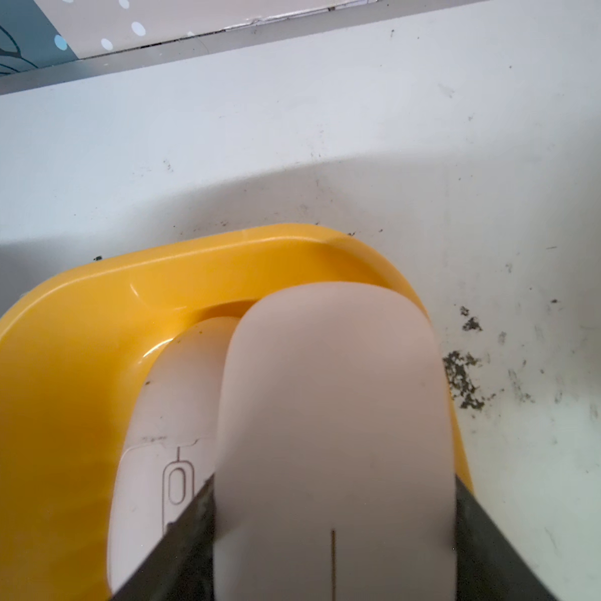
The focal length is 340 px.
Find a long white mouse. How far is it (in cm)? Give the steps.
Position in the image: (335, 472)
Edge pixels: (217, 441), (453, 441)
Size in pixels = 453 − 217 = 236 px
True size ≈ 5.1 cm
Depth = focal length × true size / size in pixels = 340 × 5.1 / 236 = 7.3 cm
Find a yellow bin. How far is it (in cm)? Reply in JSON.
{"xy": [62, 361], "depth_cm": 14.2}
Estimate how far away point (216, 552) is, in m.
0.069
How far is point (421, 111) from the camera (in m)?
0.199
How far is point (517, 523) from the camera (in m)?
0.148
